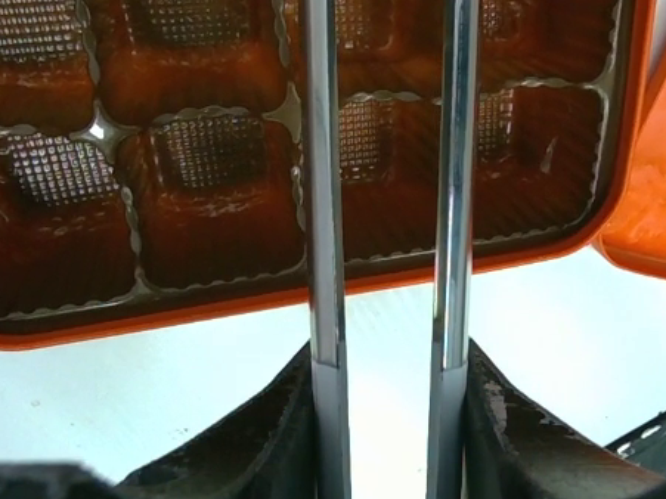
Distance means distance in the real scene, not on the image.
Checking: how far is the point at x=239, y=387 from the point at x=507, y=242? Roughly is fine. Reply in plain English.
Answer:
The 3D distance between the point at x=239, y=387 and the point at x=507, y=242 comes to 12 cm.
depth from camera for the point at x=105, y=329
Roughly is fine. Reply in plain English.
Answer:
Relative to the camera, the point at x=105, y=329 sits at a depth of 16 cm.
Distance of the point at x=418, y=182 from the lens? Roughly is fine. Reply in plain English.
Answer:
The scene depth at the point at x=418, y=182 is 20 cm.
